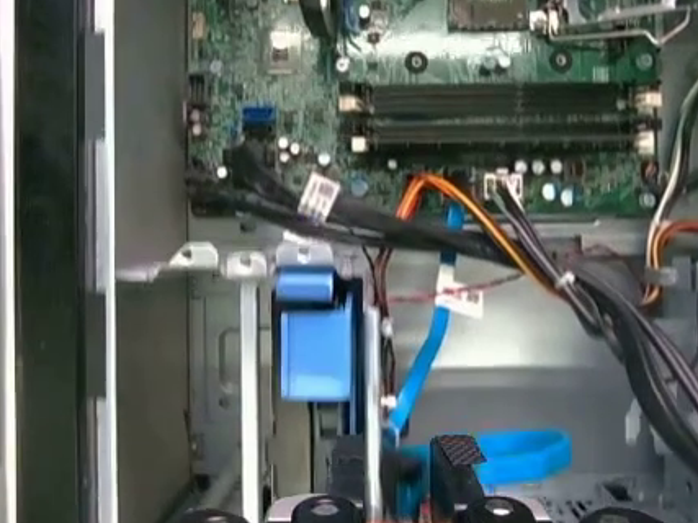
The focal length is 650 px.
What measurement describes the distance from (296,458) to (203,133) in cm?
19.0

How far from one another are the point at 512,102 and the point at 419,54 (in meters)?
0.06

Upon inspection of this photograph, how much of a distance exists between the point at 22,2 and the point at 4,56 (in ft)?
0.70

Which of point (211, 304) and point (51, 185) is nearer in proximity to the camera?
point (51, 185)

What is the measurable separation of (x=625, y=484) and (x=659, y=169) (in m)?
0.17

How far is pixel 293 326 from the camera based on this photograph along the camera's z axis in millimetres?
202

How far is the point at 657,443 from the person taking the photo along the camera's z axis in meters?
0.29

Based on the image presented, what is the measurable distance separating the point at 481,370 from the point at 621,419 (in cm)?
8.0

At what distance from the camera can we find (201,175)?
323mm

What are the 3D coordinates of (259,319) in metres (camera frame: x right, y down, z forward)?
(-0.028, 0.018, 0.209)

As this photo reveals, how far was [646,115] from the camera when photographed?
31.4cm

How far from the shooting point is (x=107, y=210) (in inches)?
7.57

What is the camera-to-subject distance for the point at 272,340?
0.677 ft

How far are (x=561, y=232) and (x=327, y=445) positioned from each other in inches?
7.63

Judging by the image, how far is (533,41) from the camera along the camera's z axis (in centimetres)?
33.1

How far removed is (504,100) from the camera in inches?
12.75

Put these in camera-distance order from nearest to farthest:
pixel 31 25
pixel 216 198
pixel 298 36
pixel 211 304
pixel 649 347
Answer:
pixel 31 25 → pixel 649 347 → pixel 216 198 → pixel 298 36 → pixel 211 304

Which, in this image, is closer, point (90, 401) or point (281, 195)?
point (90, 401)

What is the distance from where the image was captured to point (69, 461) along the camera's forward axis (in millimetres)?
190

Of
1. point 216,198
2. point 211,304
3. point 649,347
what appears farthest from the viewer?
point 211,304

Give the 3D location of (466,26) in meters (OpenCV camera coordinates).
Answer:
(0.062, -0.123, 0.331)

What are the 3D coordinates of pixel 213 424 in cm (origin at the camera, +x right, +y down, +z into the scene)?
(-7.4, 8.8, 36.3)

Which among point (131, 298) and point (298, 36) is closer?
point (131, 298)
